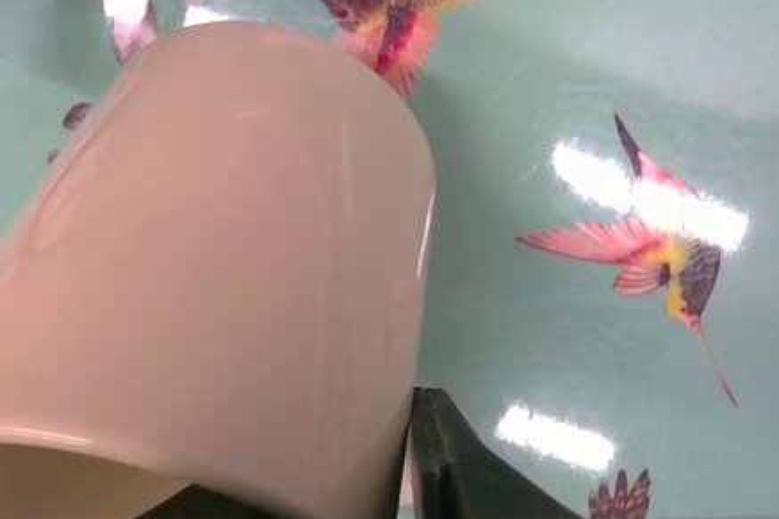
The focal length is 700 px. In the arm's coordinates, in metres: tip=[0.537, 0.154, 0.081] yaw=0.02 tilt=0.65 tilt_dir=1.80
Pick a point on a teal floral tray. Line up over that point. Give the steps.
Teal floral tray: at (690, 93)
Going straight down, the gripper lands at: (403, 330)
Gap right in the image ≈ 0.071 m
Gap up in the image ≈ 0.065 m
Image right, in the arm's axes = (cos(yaw), sin(yaw)) = (cos(0.02), sin(0.02)) = (1.000, 0.020)
Image up, in the arm's axes = (-sin(yaw), cos(yaw)) = (-0.020, 1.000)
Move = gap right × image right + gap up × image up = 0.071 × (1.000, 0.020) + 0.065 × (-0.020, 1.000) = (0.070, 0.066) m
Target = tip + move = (0.537, 0.154) + (0.070, 0.066) = (0.607, 0.220) m
Length of the move = √(0.070² + 0.066²) = 0.096 m
Lined up before the move (within 0.02 m)? 0.096 ≥ 0.02, so no
